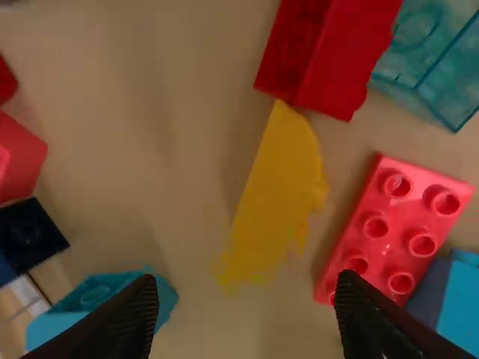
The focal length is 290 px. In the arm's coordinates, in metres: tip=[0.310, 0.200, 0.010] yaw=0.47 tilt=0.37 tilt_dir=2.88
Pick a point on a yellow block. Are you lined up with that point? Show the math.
Yellow block: pixel (287, 186)
Spot straight below the gripper: (269, 245)
Error right in the picture ≈ 0.010 m
Error up in the picture ≈ 0.032 m
Picture right, in the arm's axes = (cos(yaw), sin(yaw)) = (cos(0.47), sin(0.47)) = (0.892, 0.453)
Picture up, in the arm's axes = (-sin(yaw), cos(yaw)) = (-0.453, 0.892)
Move = error right × picture right + error up × picture up = 0.010 × (0.892, 0.453) + 0.032 × (-0.453, 0.892) = (-0.006, 0.033) m
Goal = tip + move = (0.310, 0.200) + (-0.006, 0.033) = (0.304, 0.233) m
Distance to move = √((-0.006)² + 0.033²) = 0.034 m
Lined up (within 0.02 m)? 0.034 ≥ 0.02, so no
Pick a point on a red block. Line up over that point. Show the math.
Red block: pixel (409, 207)
Spot straight below the gripper: (269, 245)
Error right in the picture ≈ 0.050 m
Error up in the picture ≈ 0.024 m
Picture right, in the arm's axes = (cos(yaw), sin(yaw)) = (cos(0.47), sin(0.47)) = (0.892, 0.453)
Picture up, in the arm's axes = (-sin(yaw), cos(yaw)) = (-0.453, 0.892)
Move = error right × picture right + error up × picture up = 0.050 × (0.892, 0.453) + 0.024 × (-0.453, 0.892) = (0.034, 0.044) m
Goal = tip + move = (0.310, 0.200) + (0.034, 0.044) = (0.344, 0.244) m
Distance to move = √(0.034² + 0.044²) = 0.056 m
Already lined up (within 0.02 m)? 0.056 ≥ 0.02, so no
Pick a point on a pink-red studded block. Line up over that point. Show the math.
Pink-red studded block: pixel (22, 149)
Spot straight below the gripper: (269, 245)
Error right in the picture ≈ -0.110 m
Error up in the picture ≈ 0.041 m
Picture right, in the arm's axes = (cos(yaw), sin(yaw)) = (cos(0.47), sin(0.47)) = (0.892, 0.453)
Picture up, in the arm's axes = (-sin(yaw), cos(yaw)) = (-0.453, 0.892)
Move = error right × picture right + error up × picture up = -0.110 × (0.892, 0.453) + 0.041 × (-0.453, 0.892) = (-0.117, -0.013) m
Goal = tip + move = (0.310, 0.200) + (-0.117, -0.013) = (0.193, 0.187) m
Distance to move = √((-0.117)² + (-0.013)²) = 0.118 m
Already lined up (within 0.02 m)? 0.118 ≥ 0.02, so no
